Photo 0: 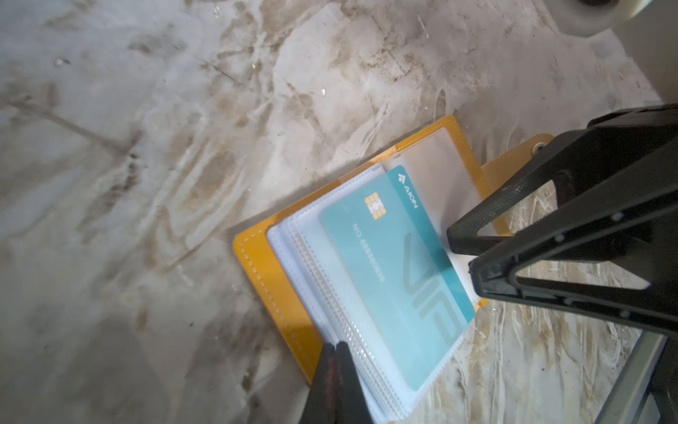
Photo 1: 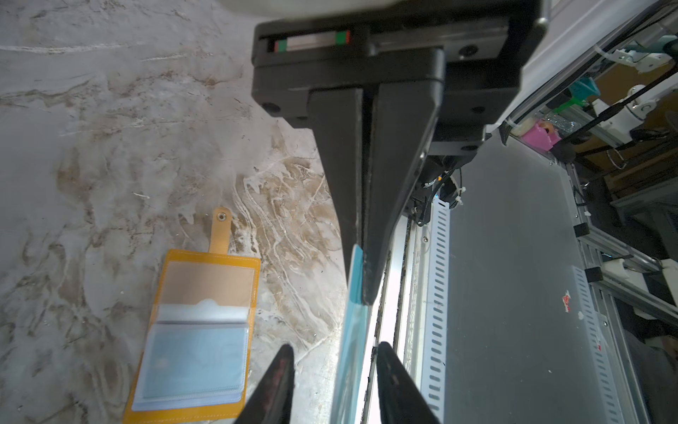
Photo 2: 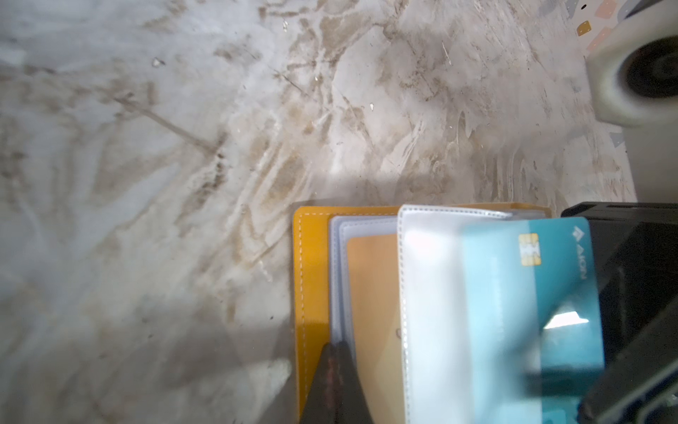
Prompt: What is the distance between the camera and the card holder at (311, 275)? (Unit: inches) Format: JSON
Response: {"answer_in": 3.9}

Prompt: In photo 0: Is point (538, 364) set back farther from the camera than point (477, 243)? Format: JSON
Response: {"answer": true}

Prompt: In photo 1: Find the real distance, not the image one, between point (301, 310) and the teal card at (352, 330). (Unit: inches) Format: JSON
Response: {"answer_in": 8.7}

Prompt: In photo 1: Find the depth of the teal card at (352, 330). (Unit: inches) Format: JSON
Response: {"answer_in": 4.1}

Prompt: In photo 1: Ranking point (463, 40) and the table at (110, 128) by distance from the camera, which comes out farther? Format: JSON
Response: {"answer": "table at (110, 128)"}

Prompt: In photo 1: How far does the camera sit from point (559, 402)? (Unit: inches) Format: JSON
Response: {"answer_in": 15.5}

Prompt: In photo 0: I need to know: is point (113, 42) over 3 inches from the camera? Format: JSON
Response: {"answer": true}

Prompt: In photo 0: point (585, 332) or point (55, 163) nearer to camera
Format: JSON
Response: {"answer": "point (55, 163)"}

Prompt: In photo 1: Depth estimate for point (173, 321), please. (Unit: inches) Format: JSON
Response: {"answer_in": 9.9}

